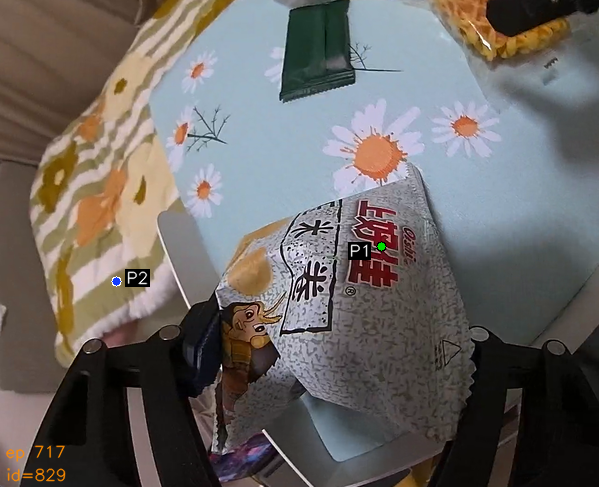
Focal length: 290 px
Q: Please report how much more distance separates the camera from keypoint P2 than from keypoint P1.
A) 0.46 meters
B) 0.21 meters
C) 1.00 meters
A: A
